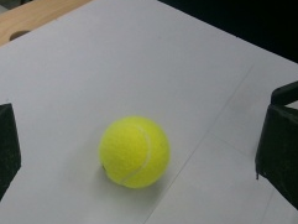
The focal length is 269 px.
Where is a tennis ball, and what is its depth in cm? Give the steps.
Position in the image: (135, 151)
Endpoints: (100, 140), (168, 163)
Apparent size = √((168 − 100)² + (163 − 140)²) = 72 px
Physical size ≈ 6.4 cm
Depth = focal length × physical size ÷ apparent size = 269 × 6.4 ÷ 72 = 23.9 cm
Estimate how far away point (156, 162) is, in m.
0.230
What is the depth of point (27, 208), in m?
0.241
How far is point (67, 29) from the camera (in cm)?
42.7
